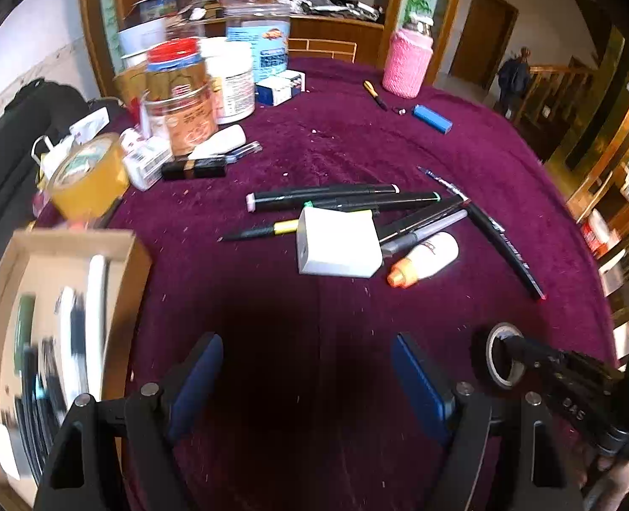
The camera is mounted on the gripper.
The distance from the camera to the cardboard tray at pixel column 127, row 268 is 140 mm.
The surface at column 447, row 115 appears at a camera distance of 418 mm.
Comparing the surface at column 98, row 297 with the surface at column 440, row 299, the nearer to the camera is the surface at column 98, row 297.
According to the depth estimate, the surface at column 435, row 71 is 896 mm from the camera.
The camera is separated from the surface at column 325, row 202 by 218 mm.
